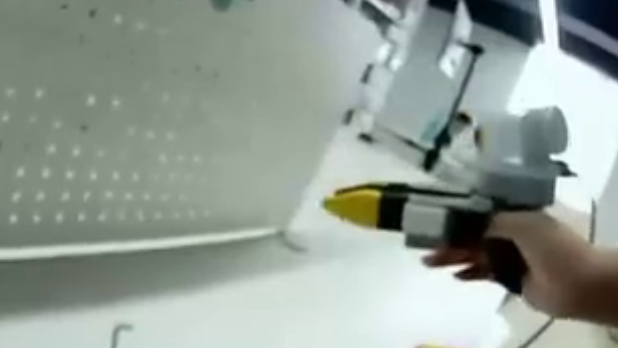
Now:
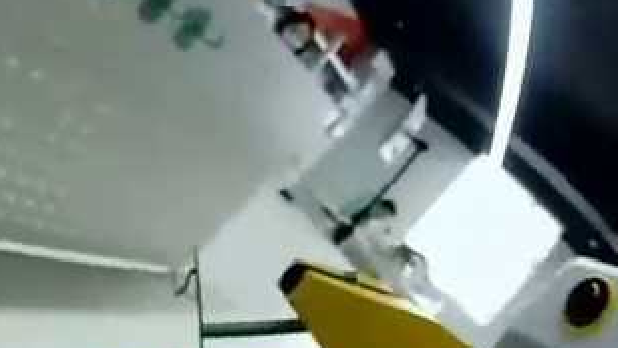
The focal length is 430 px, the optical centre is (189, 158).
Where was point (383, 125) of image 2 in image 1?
[435, 43]
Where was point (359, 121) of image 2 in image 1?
[411, 48]
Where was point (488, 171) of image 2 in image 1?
[548, 58]
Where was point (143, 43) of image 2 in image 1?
[185, 15]
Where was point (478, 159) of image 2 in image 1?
[535, 49]
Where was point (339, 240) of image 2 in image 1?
[428, 167]
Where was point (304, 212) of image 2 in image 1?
[390, 150]
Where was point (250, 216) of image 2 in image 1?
[335, 162]
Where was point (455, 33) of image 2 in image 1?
out of view
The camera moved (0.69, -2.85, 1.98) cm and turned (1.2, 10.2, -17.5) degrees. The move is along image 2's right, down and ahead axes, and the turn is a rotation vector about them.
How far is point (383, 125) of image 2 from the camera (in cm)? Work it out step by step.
Match in image 1: (435, 43)
Lens distortion: too large to triangulate
Depth ≈ 502.3 cm
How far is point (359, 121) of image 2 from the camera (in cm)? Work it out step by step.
Match in image 1: (411, 48)
Lens distortion: too large to triangulate
Depth ≈ 517.3 cm
